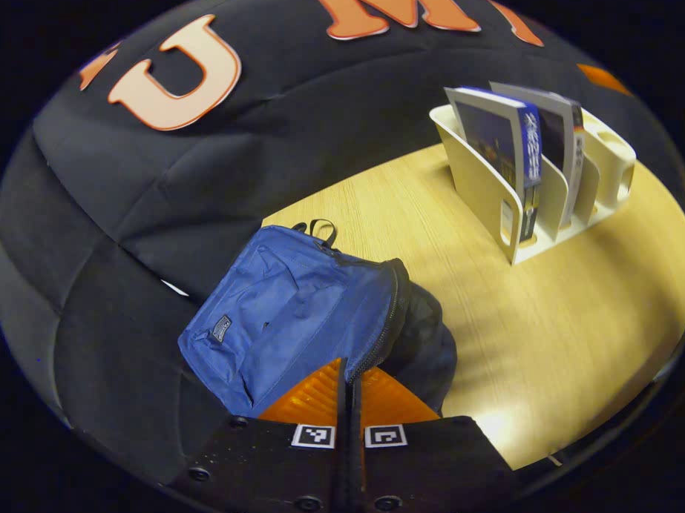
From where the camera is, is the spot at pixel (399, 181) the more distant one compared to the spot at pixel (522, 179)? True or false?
True
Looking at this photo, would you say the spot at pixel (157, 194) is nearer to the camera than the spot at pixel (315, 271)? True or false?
False
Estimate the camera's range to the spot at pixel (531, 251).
0.279 meters
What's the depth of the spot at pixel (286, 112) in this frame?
0.412 meters
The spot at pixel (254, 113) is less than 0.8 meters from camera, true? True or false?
True
